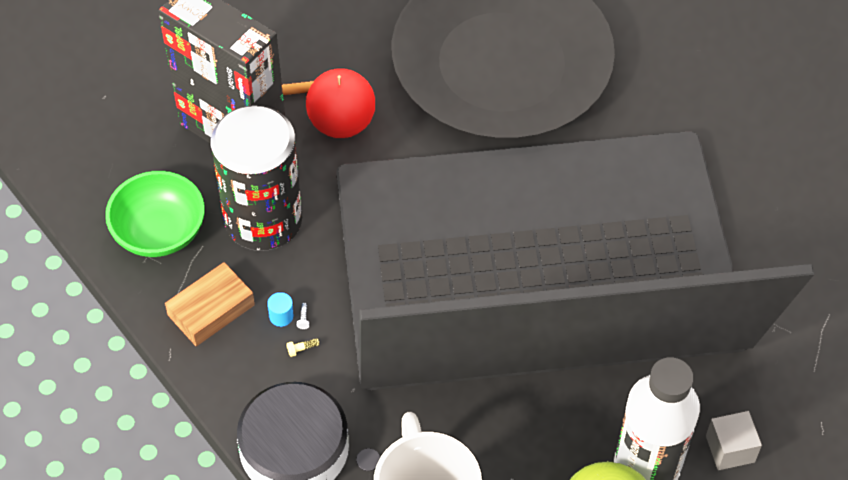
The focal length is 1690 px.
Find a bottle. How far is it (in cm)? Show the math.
Position in the image: (659, 421)
Opposite edges: (626, 408), (694, 428)
Apparent span = sqrt((694 - 626)**2 + (428 - 408)**2) = 71 px
True span ~ 5.1 cm
Depth = focal length * true span / apparent span = 1690 * 5.1 / 71 = 121.4 cm
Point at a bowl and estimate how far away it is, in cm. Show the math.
Position in the image: (155, 213)
Opposite edges: (106, 214), (203, 214)
Apparent span = 203 - 106 = 97 px
True span ~ 8.0 cm
Depth = focal length * true span / apparent span = 1690 * 8.0 / 97 = 139.4 cm
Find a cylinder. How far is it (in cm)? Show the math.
Position in the image: (280, 309)
Opposite edges: (280, 293), (280, 325)
Apparent span = 325 - 293 = 32 px
True span ~ 2.6 cm
Depth = focal length * true span / apparent span = 1690 * 2.6 / 32 = 137.3 cm
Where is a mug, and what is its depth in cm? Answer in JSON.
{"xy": [426, 456], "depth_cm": 123.6}
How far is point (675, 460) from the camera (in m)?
1.259
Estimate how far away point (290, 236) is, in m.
1.418
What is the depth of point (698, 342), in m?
1.327
